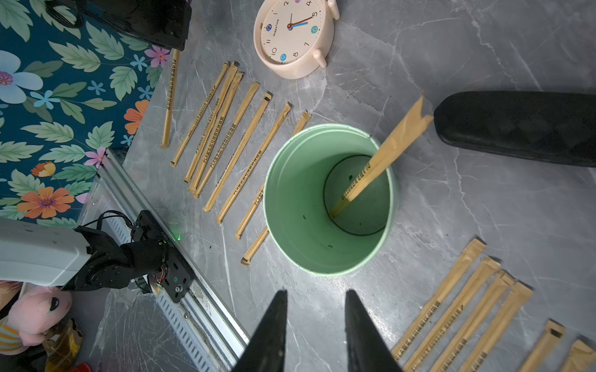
### which of the pinkish round clock at pixel (292, 33) and the black oblong case at pixel (520, 129) does the camera see from farther away
A) the pinkish round clock
B) the black oblong case
A)

### Looking at this photo, what's the depth of the mint-green storage container at pixel (292, 211)?
A) 22 centimetres
B) 13 centimetres
A)

### Report the depth value at point (161, 260).
A) 44 centimetres
B) 21 centimetres
A)

